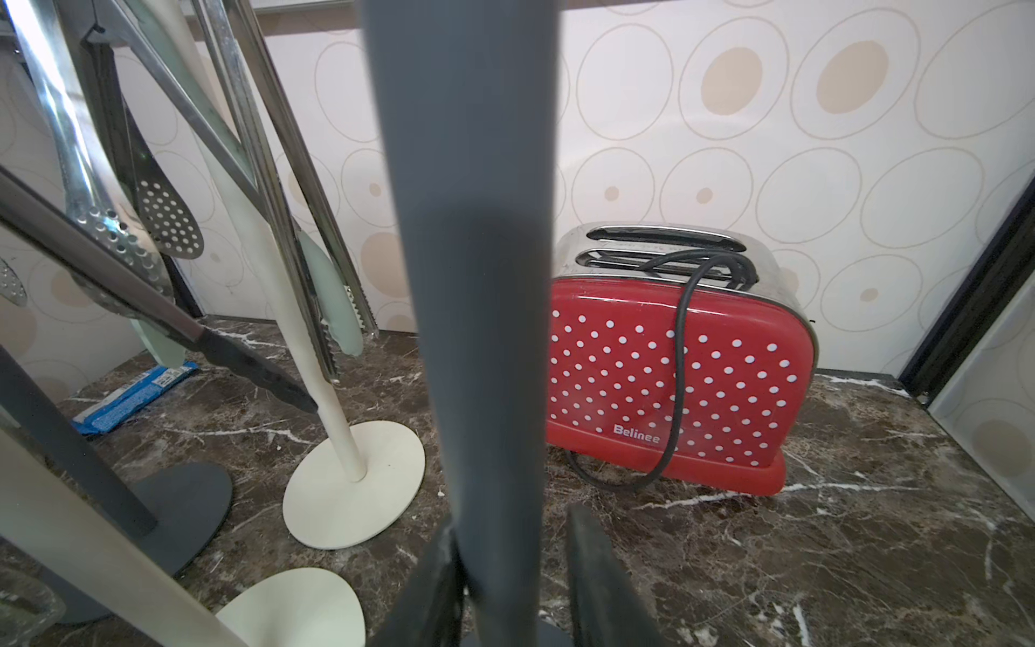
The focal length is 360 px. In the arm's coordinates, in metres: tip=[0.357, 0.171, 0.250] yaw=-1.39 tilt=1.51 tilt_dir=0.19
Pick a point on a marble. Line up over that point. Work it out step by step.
Marble: pixel (889, 549)
Going straight down, the gripper lands: below the image
Offset right in the image ≈ 0.308 m
Offset up in the image ≈ 0.123 m
Image right, in the arm's axes = (cos(yaw), sin(yaw)) = (cos(-1.39), sin(-1.39)) = (0.180, -0.984)
Image up, in the arm's axes = (-sin(yaw), cos(yaw)) = (0.984, 0.180)
Move = offset right * image right + offset up * image up = 0.308 * (0.180, -0.984) + 0.123 * (0.984, 0.180) = (0.176, -0.281) m
Target = tip + move = (0.357, 0.171) + (0.176, -0.281) = (0.533, -0.110) m
Distance to move = sqrt(0.176^2 + (-0.281)^2) = 0.332 m
Lined up before the move (within 0.02 m)? 0.332 >= 0.02, so no
